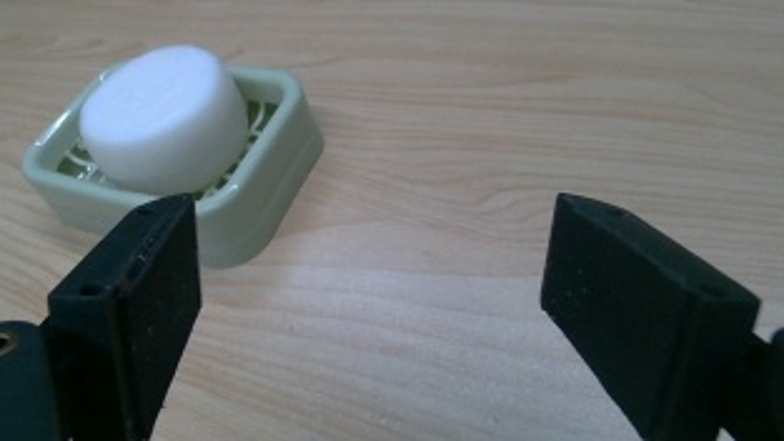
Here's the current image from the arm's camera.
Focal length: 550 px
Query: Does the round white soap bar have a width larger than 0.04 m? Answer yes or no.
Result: yes
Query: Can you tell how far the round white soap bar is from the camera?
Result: 0.208 m
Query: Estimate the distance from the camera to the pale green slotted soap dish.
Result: 0.222 m
